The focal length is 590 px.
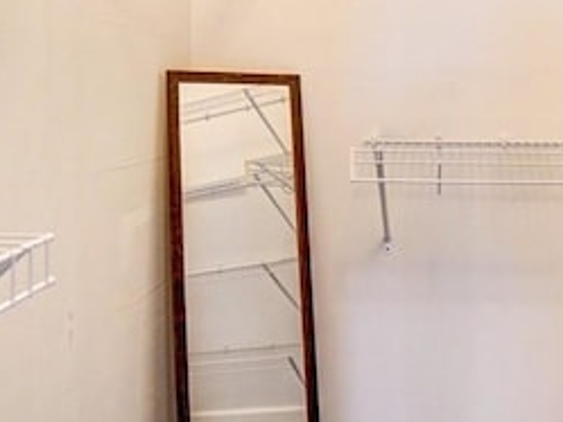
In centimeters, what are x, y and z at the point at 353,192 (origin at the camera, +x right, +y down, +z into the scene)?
(23, -6, 187)

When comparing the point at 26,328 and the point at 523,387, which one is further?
the point at 523,387

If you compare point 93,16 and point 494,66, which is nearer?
point 93,16

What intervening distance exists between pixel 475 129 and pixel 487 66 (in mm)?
202

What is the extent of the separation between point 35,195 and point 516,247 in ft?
4.20

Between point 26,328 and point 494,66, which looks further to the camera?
point 494,66

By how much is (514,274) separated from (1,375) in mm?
1301

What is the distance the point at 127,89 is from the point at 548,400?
5.01ft

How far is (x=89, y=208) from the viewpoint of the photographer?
1.48m

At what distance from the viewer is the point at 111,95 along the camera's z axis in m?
1.53

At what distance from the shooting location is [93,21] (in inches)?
56.1

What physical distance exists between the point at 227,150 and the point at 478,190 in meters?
0.77

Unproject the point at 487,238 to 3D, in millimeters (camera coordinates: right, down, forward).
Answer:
(645, 90, 1795)

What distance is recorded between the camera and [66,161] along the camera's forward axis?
54.3 inches

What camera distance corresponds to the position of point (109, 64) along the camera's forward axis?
151cm

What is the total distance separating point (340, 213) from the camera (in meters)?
1.89

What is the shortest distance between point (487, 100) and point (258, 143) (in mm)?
707

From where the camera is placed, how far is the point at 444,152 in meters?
1.78

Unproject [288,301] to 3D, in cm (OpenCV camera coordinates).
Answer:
(4, 26, 190)

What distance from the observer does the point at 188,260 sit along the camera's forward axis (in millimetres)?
1824

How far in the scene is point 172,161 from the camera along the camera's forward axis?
1.77 m
